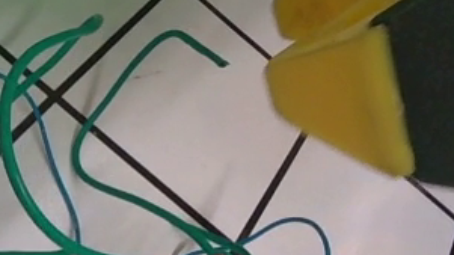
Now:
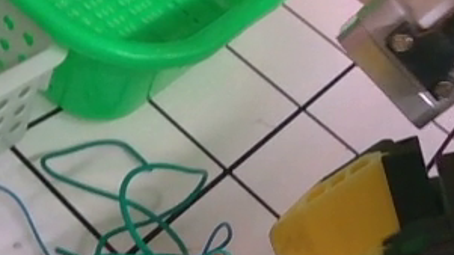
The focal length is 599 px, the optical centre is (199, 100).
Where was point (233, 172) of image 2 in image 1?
out of view
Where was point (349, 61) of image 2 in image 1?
out of view
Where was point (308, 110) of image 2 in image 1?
out of view
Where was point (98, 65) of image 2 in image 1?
out of view
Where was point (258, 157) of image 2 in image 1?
out of view
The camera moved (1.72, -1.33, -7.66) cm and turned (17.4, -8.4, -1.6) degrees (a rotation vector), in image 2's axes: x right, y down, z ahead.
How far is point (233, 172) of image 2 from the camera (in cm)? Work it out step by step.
In image 1: out of view, so can't triangulate
Estimated depth ≈ 39.0 cm
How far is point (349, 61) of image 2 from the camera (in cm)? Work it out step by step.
In image 1: out of view, so can't triangulate
Estimated depth ≈ 52.5 cm
